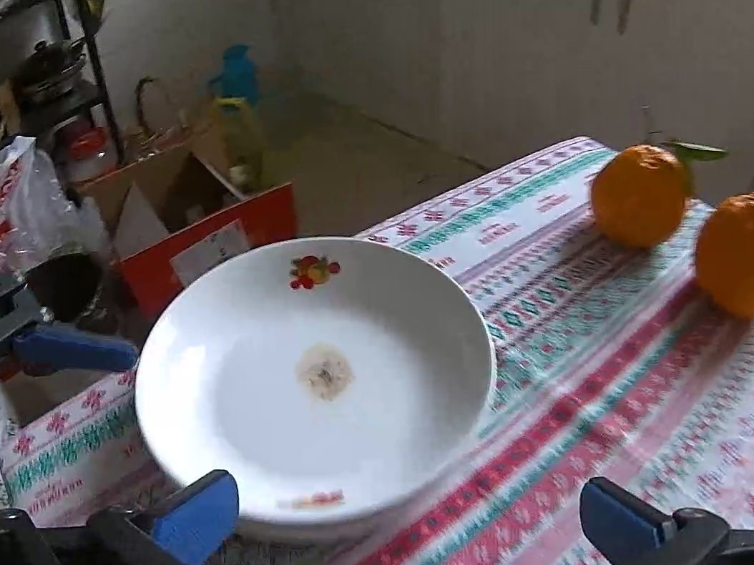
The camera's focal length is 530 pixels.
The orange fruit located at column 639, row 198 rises 0.075 m from the tabletop.
